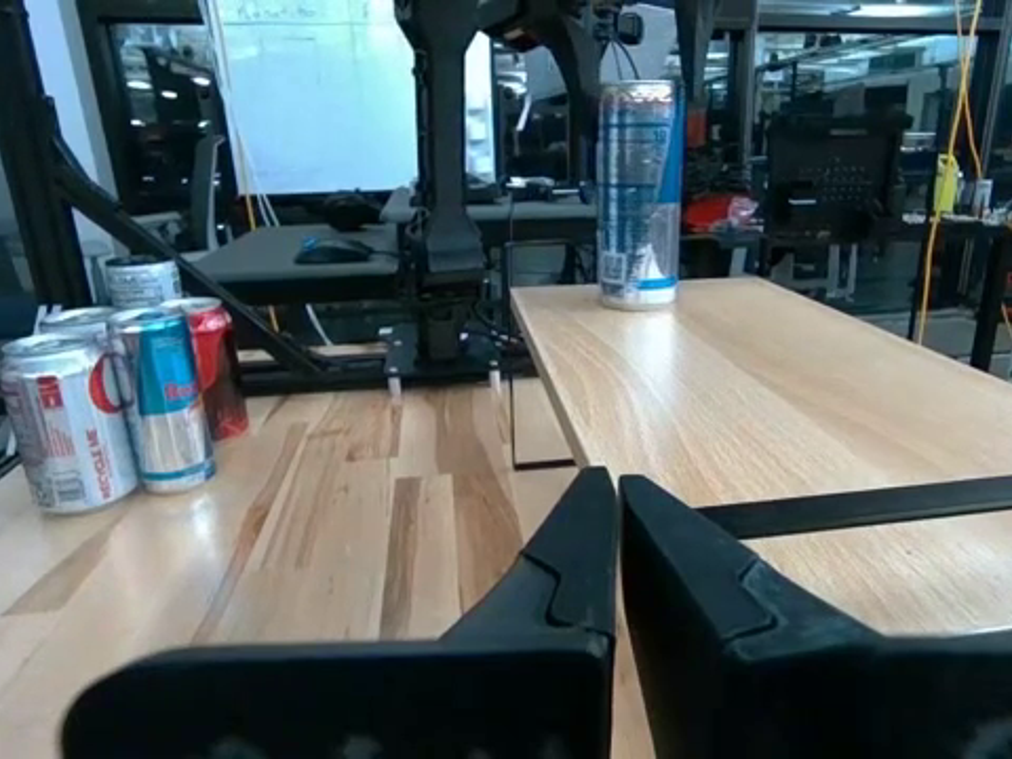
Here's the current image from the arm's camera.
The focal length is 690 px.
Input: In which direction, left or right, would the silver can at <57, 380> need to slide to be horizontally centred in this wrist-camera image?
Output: right
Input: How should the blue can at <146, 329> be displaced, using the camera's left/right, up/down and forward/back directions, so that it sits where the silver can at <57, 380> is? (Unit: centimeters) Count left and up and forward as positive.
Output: 3.6, -3.7, -3.9
